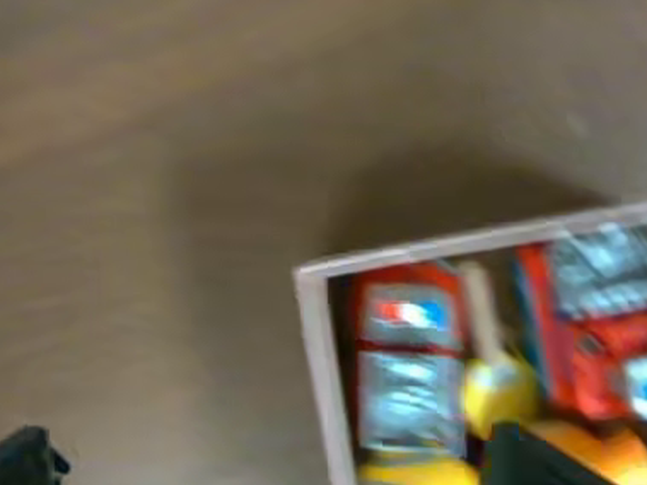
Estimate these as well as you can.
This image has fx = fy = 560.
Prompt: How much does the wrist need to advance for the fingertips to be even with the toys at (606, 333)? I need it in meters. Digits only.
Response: 0.152

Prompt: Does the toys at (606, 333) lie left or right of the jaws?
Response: right

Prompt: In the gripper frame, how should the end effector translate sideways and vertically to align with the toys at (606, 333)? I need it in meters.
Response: right 0.160, then down 0.077

